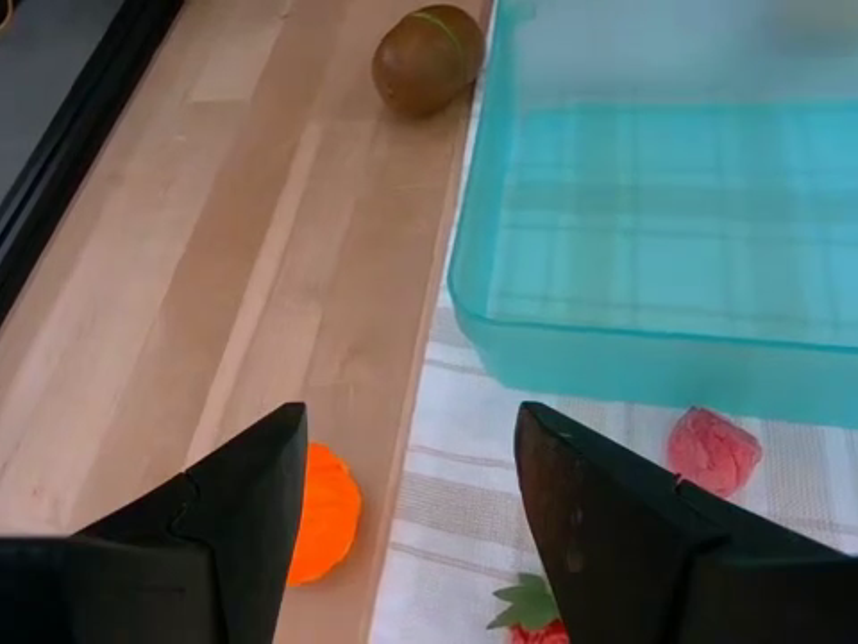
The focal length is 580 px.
What is the lateral distance, with direction, from the gripper tips to the strawberry at column 529, row 618? Tell me briefly.

Should be 4.6cm to the right.

I need the offset from my fingertips to the orange ribbed toy pumpkin at column 331, row 499 along my own left/right, up/down and forward/back axes. Tell me briefly.

Roughly 2.1cm to the left, 7.3cm down and 7.7cm forward.

Relative to the TCP, is the brown kiwi at column 431, row 50 off to the right? (yes/no)

Yes.

What's the forward offset of the strawberry at column 529, row 618 from the fingertips along the tool axis? Tell me briefly.

Looks like 5.2cm.

